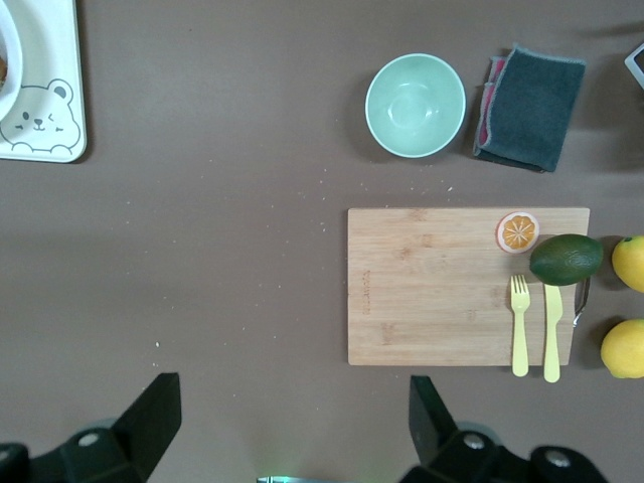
Operator: whats the distance to the blue bowl at x=415, y=106 from the gripper fingers
Answer in centimetres.
Robot: approximately 43.5cm
Operator: how far forward must the claw go to be level with the cutting board at x=430, y=271
Answer in centimetres.
Robot: approximately 38.6cm
Operator: Which way is the cutting board at x=430, y=271 from the gripper, left or right?
Robot: right
